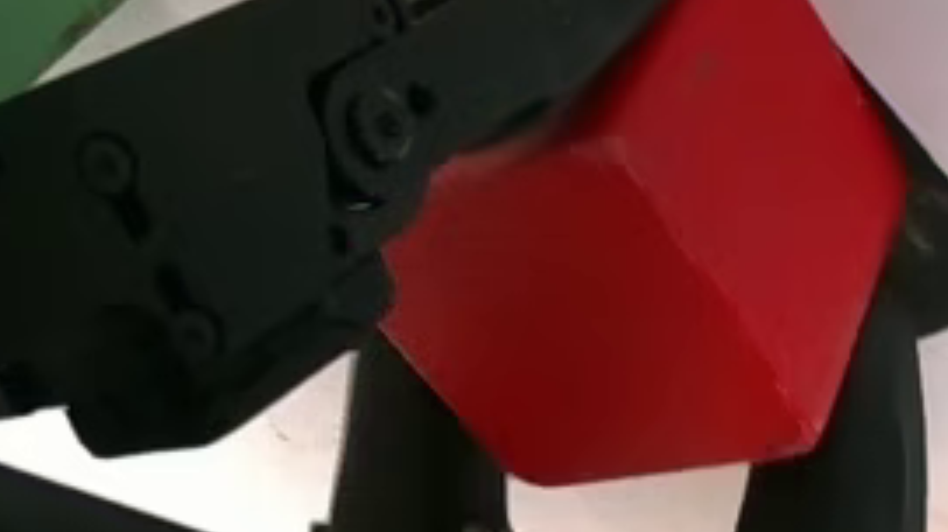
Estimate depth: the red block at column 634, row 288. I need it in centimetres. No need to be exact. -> 13 cm
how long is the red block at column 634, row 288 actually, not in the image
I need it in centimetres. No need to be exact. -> 6 cm
